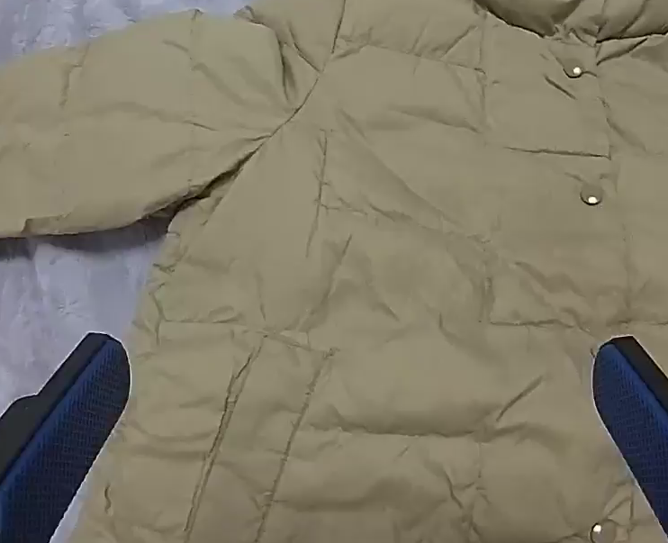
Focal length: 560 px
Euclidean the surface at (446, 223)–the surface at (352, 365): 9.4 cm
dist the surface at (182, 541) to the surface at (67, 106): 30.2 cm
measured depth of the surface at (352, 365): 28.8 cm
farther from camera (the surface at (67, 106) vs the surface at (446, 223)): the surface at (67, 106)
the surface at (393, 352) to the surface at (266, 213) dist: 10.6 cm
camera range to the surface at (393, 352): 28.6 cm
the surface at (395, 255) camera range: 30.5 cm
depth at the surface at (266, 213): 31.4 cm
